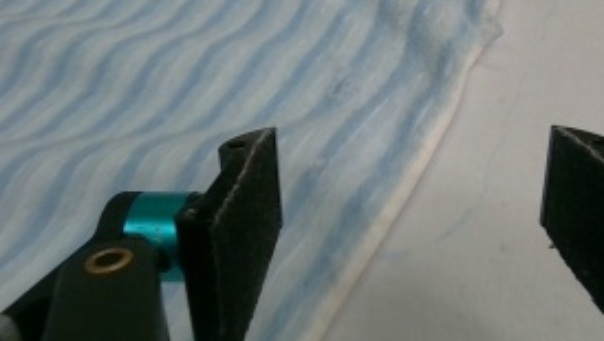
Q: The surface at (356, 73) to the surface at (38, 111), how far?
A: Close to 5.3 in.
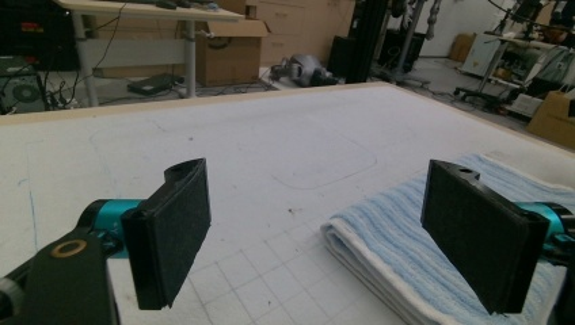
Q: The surface at (422, 75) to the surface at (497, 57), how far?
A: Close to 32.2 in.
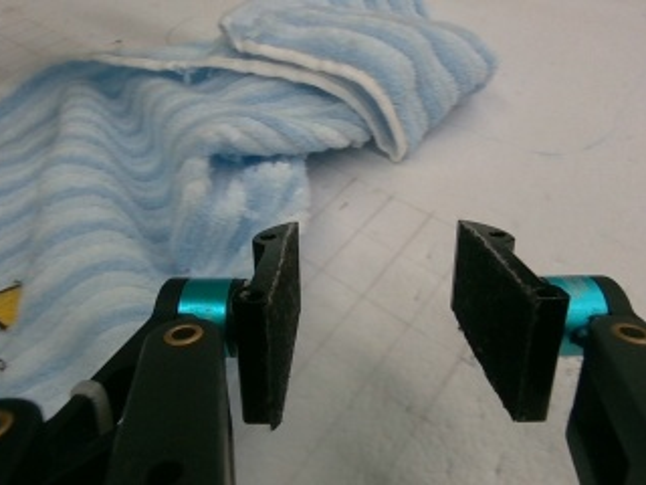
Q: The surface at (43, 37) to the surface at (461, 336), how far?
A: Close to 13.6 in.
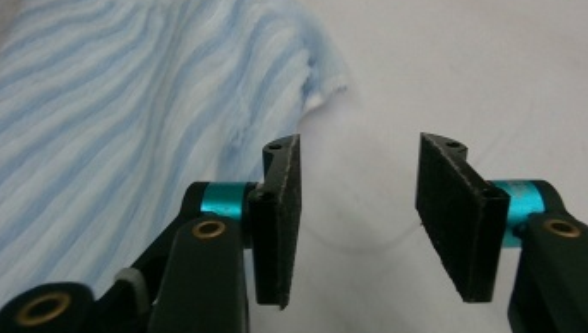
Q: The surface at (426, 40) to the surface at (78, 160), how far?
A: Close to 7.3 in.
